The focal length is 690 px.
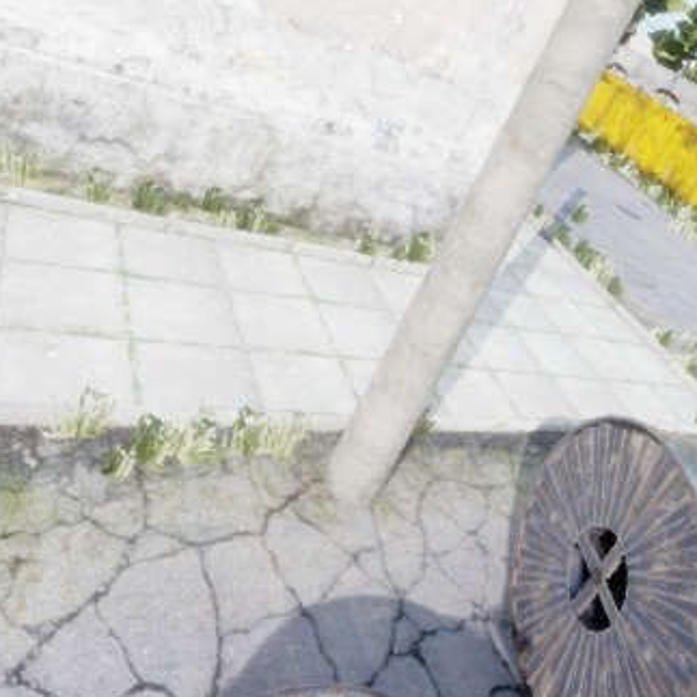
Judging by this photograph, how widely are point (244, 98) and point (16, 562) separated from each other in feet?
17.8

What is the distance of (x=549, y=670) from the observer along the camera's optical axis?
4.77 meters

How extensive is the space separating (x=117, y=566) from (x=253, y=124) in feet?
17.5

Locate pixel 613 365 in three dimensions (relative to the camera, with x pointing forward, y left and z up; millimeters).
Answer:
(9702, -3900, -248)

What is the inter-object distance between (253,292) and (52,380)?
2461mm

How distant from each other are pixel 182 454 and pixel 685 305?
11339 mm

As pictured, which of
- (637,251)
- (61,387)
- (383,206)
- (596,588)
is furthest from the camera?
(637,251)

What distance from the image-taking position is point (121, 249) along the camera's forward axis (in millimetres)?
7549

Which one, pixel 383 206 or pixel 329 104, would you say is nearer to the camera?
pixel 329 104

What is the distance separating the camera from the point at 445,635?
5.14m

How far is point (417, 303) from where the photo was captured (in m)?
5.00

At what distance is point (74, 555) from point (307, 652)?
5.03ft

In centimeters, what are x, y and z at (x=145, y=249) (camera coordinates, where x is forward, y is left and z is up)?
(771, 206, 110)

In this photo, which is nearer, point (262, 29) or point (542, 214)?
point (262, 29)

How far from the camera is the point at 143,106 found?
309 inches

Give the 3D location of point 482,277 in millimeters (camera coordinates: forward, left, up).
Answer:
(4657, -935, 501)

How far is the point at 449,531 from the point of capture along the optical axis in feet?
19.5

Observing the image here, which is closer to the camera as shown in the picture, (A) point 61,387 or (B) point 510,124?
(B) point 510,124

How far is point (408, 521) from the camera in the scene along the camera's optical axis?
5893mm

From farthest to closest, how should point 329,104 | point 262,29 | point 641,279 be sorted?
point 641,279
point 329,104
point 262,29

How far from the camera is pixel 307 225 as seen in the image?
31.0 feet

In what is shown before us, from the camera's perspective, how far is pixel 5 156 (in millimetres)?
7692

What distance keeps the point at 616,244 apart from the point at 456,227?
11723 millimetres
